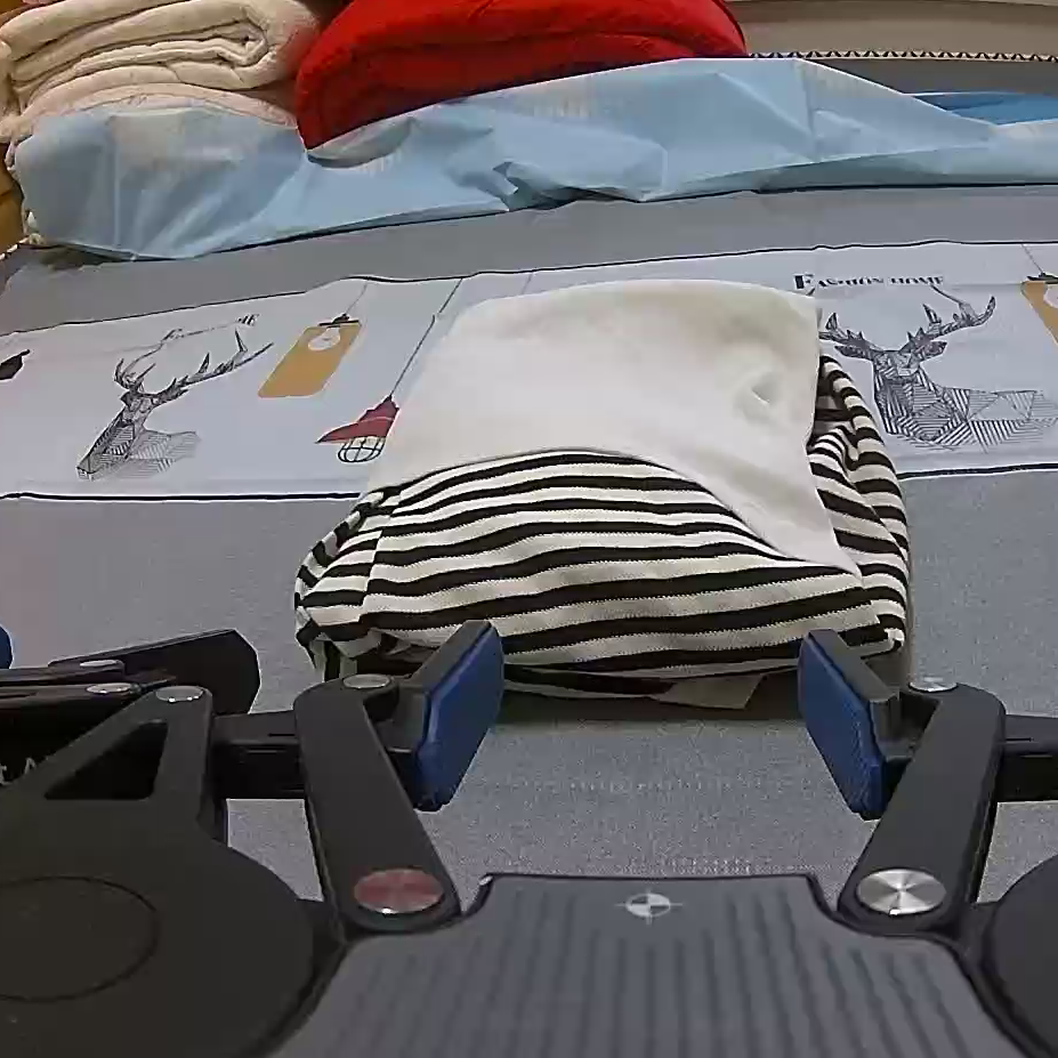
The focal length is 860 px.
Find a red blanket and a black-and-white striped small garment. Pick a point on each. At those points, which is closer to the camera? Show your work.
Red blanket: pixel (446, 35), depth ~ 89.0 cm
Black-and-white striped small garment: pixel (612, 576), depth ~ 34.1 cm
Depths: 34.1 < 89.0
Answer: black-and-white striped small garment
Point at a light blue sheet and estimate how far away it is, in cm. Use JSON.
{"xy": [130, 180], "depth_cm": 92.9}
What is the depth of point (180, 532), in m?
0.504
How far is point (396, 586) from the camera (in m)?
0.347
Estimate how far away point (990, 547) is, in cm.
41.7
